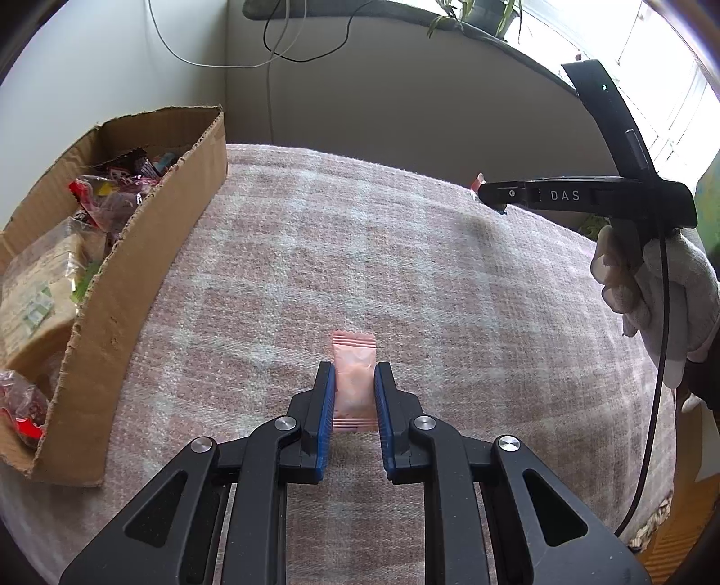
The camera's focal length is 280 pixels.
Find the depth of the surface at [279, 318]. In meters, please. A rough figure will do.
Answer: 0.15 m
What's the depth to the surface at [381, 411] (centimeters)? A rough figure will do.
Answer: 9 cm
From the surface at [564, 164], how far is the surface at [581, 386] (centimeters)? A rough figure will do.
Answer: 69 cm
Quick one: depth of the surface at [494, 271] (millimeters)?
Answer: 207 mm
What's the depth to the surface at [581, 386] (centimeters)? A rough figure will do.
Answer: 17 cm
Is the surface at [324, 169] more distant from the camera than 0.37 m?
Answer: No
